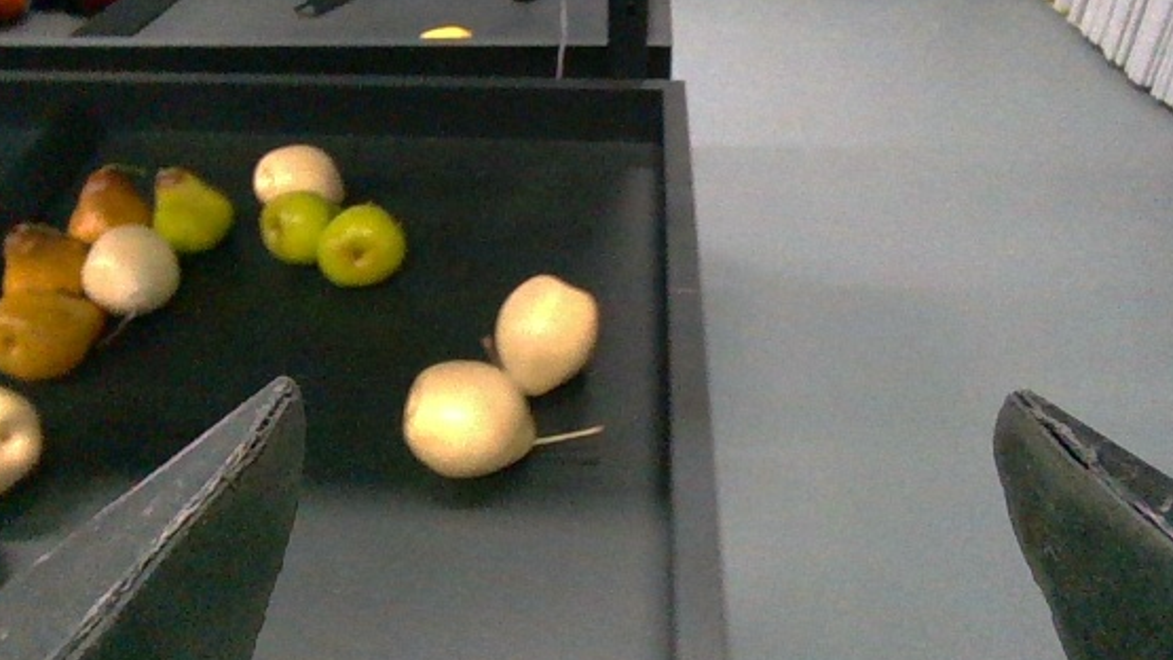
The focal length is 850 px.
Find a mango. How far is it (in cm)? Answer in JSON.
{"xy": [41, 335], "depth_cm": 67.9}
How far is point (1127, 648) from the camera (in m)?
0.079
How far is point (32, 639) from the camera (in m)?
0.062
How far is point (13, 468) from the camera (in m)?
0.591
